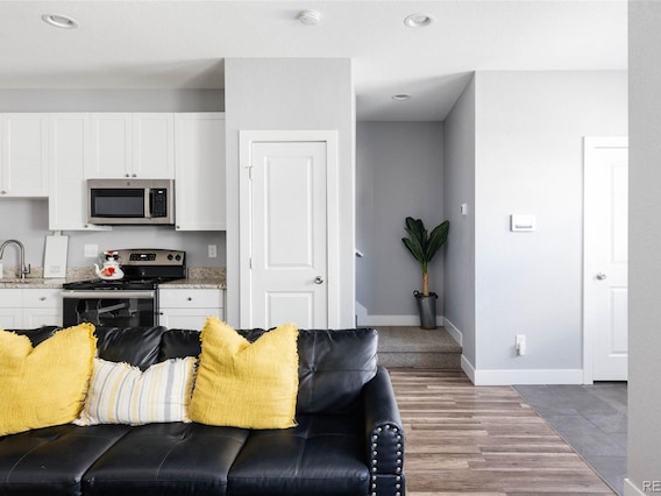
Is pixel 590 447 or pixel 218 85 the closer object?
pixel 590 447

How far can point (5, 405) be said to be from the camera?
5.98 feet

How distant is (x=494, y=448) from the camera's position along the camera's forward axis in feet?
8.23

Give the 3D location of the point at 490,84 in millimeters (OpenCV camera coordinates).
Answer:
(1376, -1404, 3620)

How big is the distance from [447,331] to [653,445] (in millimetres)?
3056

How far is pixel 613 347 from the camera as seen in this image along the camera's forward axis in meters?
3.63

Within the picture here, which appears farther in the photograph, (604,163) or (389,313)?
(389,313)

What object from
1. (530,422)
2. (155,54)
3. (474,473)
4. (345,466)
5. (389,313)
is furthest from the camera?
(389,313)

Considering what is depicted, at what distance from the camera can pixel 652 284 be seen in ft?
5.65

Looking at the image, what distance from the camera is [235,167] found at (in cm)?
349

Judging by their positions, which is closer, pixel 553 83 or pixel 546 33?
pixel 546 33

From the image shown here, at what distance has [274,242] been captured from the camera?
11.4 feet

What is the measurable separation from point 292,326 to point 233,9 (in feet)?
6.78

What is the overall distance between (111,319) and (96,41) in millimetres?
2122

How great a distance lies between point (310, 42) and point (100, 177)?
88.0 inches

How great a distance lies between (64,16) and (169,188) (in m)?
1.41

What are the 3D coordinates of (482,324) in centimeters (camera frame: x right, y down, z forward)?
(131, 66, 365)

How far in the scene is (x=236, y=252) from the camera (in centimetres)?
350

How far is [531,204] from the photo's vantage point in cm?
361

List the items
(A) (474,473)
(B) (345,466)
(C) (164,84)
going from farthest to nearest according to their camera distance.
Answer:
(C) (164,84) > (A) (474,473) > (B) (345,466)

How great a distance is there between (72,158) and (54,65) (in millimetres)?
768

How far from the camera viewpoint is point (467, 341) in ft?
12.9

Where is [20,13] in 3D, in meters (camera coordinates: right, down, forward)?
(-2.01, -1.52, 2.85)
